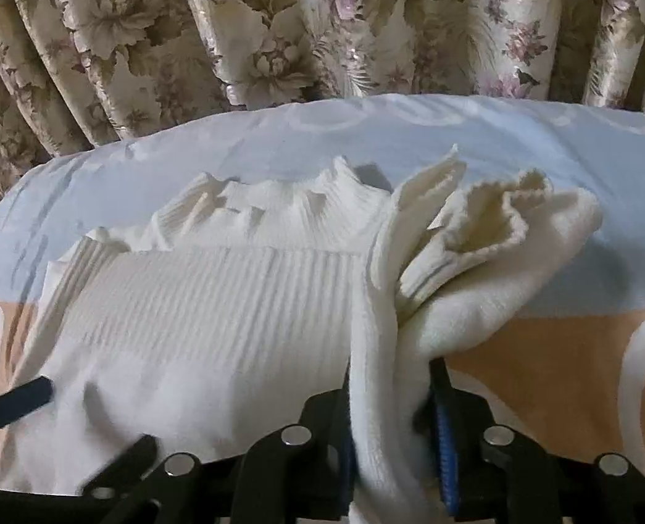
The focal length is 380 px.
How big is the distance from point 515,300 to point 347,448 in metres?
0.076

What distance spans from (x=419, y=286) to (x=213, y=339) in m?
0.139

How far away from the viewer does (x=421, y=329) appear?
113 mm

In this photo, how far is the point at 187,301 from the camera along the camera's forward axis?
0.791 ft

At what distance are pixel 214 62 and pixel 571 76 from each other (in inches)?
21.35

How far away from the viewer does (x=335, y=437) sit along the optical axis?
79mm

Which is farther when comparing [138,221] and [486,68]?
[486,68]

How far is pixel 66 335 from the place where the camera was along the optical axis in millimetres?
243

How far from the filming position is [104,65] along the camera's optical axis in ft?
1.594

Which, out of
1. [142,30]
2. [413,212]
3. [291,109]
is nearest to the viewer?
[413,212]

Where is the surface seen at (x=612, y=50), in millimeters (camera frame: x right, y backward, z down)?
(350, -321, -278)

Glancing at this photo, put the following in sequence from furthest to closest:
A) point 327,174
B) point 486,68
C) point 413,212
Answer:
point 486,68 > point 327,174 > point 413,212

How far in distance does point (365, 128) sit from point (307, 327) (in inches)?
7.92

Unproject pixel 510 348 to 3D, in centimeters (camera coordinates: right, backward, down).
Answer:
(10.2, -18.7, 4.8)

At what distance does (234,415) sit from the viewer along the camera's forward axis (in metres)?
0.185

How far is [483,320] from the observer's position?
112 millimetres

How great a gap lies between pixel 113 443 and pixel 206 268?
13.4 cm

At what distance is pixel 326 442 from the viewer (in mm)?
78

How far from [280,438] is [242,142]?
326 mm

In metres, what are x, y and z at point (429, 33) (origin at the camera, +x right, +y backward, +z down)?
(0.140, -0.463, -0.332)

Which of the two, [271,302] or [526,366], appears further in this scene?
[271,302]

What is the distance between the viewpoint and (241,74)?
543 mm

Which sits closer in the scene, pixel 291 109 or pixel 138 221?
pixel 138 221
